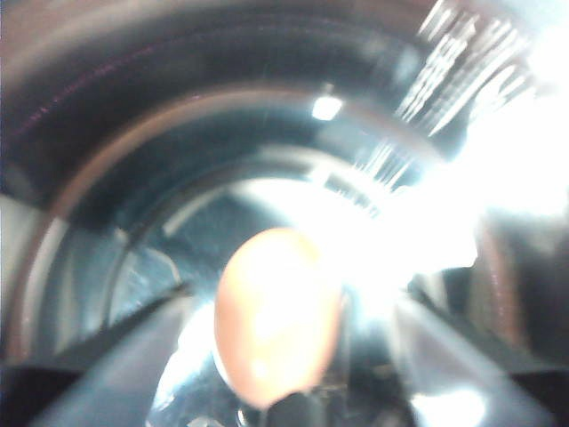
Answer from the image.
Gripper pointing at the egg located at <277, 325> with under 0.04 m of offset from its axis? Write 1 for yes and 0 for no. 1
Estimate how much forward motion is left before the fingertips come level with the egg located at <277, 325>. 0.010 m
